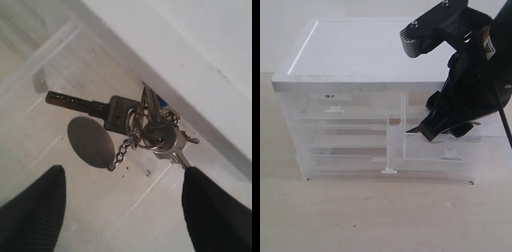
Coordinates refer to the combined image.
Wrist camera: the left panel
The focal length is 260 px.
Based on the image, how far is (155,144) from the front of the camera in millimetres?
156

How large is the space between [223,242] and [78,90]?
0.861ft

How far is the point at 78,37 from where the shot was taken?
0.316 m

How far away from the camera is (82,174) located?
1.020ft

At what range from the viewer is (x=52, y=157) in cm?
30.5

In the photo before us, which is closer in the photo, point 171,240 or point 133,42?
point 133,42

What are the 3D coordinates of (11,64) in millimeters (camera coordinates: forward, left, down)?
(300, 132, -71)

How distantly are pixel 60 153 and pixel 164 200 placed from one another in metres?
0.141

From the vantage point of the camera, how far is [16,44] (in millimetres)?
301

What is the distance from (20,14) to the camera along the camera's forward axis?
0.989 feet

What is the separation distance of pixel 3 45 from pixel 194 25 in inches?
10.36

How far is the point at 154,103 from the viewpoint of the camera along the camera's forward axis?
0.156 metres

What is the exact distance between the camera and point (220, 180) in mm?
336

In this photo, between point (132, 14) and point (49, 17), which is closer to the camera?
point (132, 14)

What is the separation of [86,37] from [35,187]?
0.856 ft

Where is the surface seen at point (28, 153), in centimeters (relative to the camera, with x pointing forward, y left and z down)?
(30.0, 11.1, 3.1)
